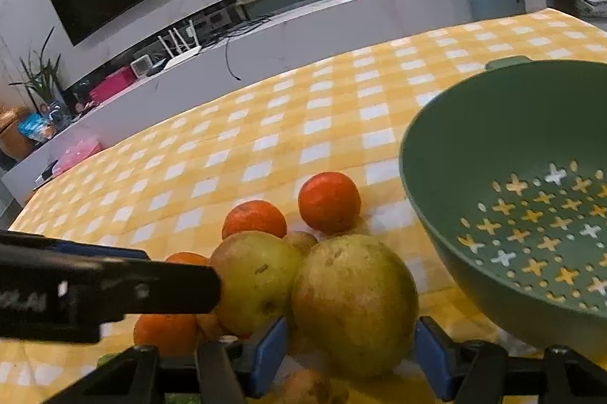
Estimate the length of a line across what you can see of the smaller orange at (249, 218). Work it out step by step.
Real span ≈ 4.2 cm
Opposite edges: (225, 219), (285, 218)
Apparent span = √((285 − 225)² + (219 − 218)²) = 60 px
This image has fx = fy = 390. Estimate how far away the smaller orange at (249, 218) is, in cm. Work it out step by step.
Depth = focal length × real span ÷ apparent span = 390 × 4.2 ÷ 60 = 27.3 cm
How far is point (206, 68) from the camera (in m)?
1.621
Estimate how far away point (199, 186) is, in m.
0.393
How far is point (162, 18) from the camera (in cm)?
164.0
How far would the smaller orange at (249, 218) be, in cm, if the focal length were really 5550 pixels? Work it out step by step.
Depth = focal length × real span ÷ apparent span = 5550 × 4.2 ÷ 60 = 388.5 cm
